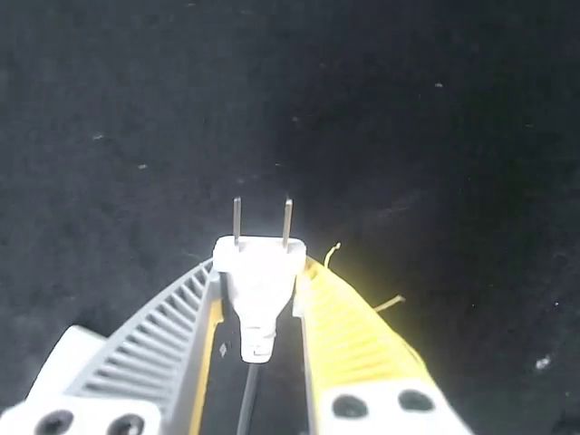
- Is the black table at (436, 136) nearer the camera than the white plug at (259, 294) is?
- No.
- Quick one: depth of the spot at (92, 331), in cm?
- About 18.4 centimetres.
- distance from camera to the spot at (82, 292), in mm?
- About 176 millimetres.
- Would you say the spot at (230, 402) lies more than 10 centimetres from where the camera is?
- Yes.
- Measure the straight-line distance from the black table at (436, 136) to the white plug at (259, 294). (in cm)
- About 8.5 centimetres.
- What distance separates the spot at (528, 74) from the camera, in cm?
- About 14.0 centimetres.
